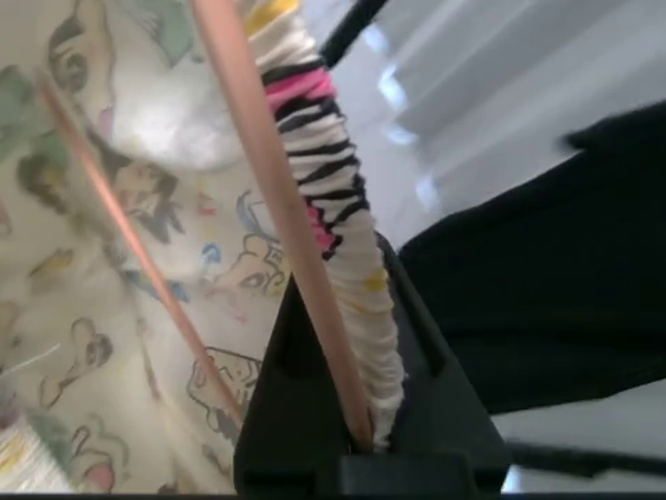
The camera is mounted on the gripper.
> Not the pixel distance, the real one: how far is the point at [404, 57] from the point at [645, 331]? Report lengths in cm.
138.5 cm
> Which one's nearer, the point at [404, 57] or the point at [539, 299]?
the point at [539, 299]
> Find the distance between the point at [450, 36] and the camera. Report lengths in cm.
135.1 cm
> Let me check the distance from the point at [611, 335] to the point at [569, 117]. Report lengths in cm.
93.1 cm
> Camera-to-point at [611, 335] range? Report lengths in cm.
35.3 cm
